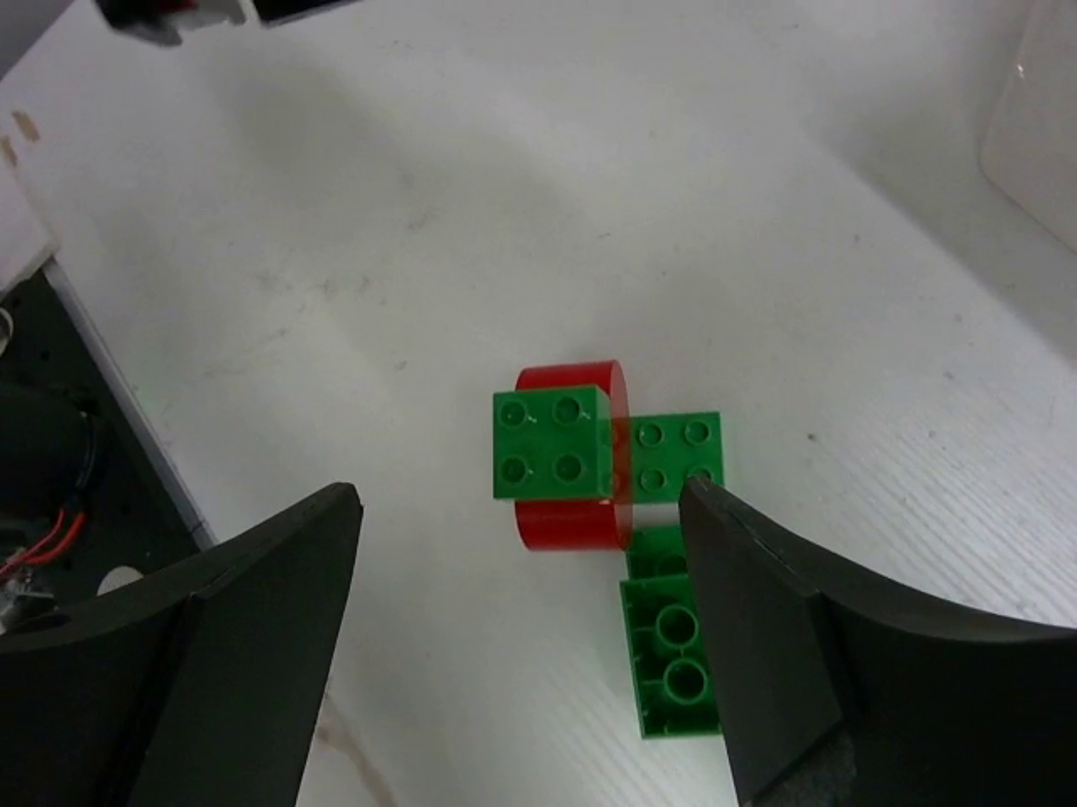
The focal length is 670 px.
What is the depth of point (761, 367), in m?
0.239
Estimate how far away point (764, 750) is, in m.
0.095
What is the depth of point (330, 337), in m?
0.296
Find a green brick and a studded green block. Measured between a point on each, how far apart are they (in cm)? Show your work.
Green brick: at (551, 432), depth ≈ 18.7 cm
Studded green block: at (670, 673), depth ≈ 20.3 cm
Difference in the image plane ≈ 8.3 cm
Depth difference = 20.3 − 18.7 = 1.6 cm
Distance = √(difference in the image plane² + depth difference²) = √(8.3² + 1.6²) = 8.5 cm
